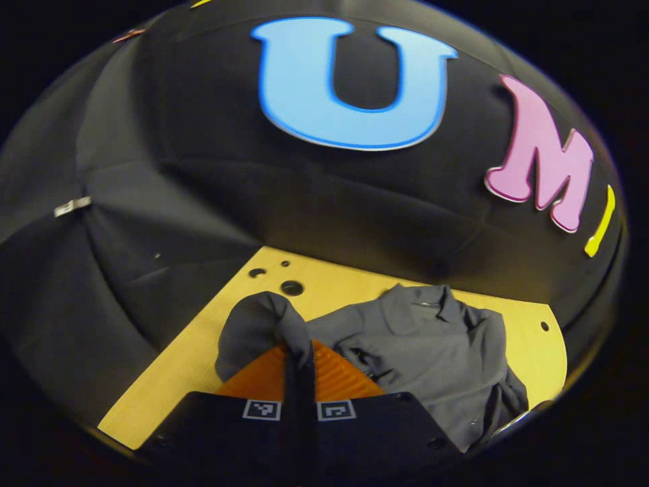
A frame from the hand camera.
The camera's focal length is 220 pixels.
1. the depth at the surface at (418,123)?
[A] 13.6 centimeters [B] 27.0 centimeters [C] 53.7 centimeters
B
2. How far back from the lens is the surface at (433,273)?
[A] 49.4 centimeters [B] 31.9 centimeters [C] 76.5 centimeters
A
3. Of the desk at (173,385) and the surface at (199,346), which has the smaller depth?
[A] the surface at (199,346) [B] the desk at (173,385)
B
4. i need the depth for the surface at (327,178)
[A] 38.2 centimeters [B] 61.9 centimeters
A
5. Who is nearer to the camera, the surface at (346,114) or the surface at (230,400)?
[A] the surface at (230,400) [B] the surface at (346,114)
A
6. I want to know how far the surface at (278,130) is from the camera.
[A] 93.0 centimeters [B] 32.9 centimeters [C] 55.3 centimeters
B
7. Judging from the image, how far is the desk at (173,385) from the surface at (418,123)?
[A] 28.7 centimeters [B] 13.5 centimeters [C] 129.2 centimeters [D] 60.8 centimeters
D
